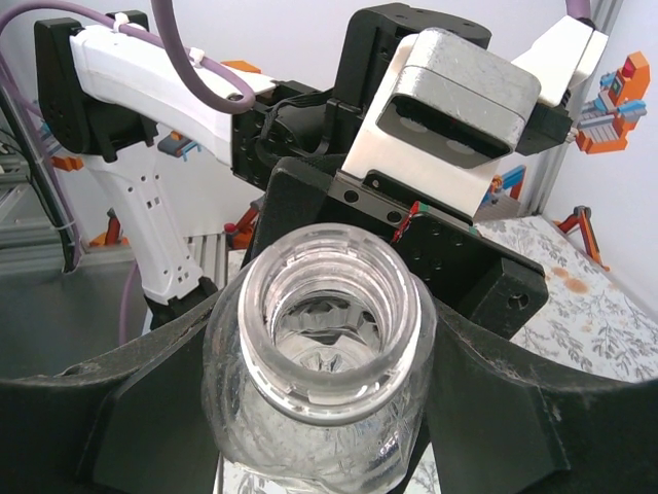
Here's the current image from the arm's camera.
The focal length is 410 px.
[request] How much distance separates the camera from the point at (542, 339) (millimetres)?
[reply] 645 millimetres
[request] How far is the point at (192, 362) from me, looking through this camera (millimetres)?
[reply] 96 millimetres
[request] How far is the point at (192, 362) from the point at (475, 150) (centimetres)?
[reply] 11.3 centimetres
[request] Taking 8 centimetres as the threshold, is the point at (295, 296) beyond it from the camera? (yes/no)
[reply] Yes
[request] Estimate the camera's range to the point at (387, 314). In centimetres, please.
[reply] 10.9 centimetres
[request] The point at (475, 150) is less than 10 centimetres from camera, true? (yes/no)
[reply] No
